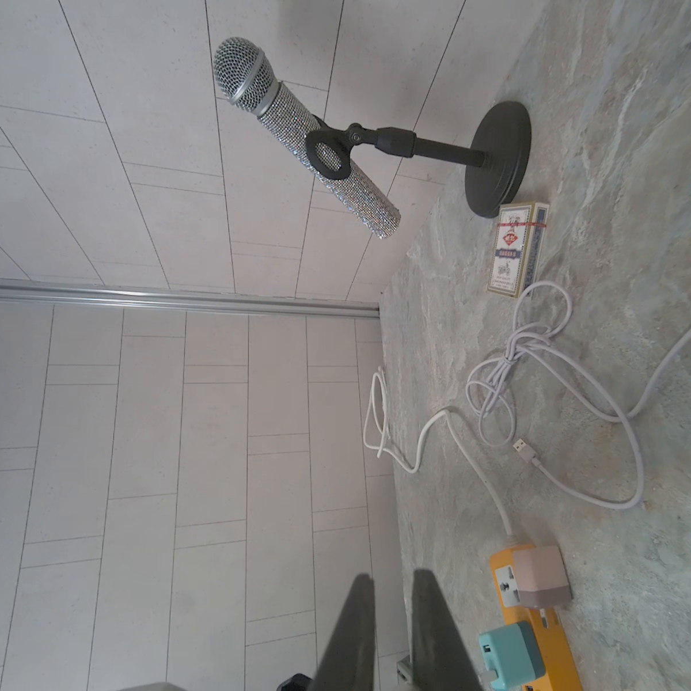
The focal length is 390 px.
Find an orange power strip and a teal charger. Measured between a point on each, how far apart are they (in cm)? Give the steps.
Orange power strip: at (561, 663), depth ≈ 34.7 cm
Teal charger: at (511, 651), depth ≈ 34.3 cm
Difference across the image ≈ 4.8 cm
Depth difference = 34.7 − 34.3 = 0.4 cm
Total distance = √(difference across the image² + depth difference²) = √(4.8² + 0.4²) = 4.8 cm
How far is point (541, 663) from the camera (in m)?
0.34
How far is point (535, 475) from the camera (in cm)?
40.3
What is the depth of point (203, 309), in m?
0.86
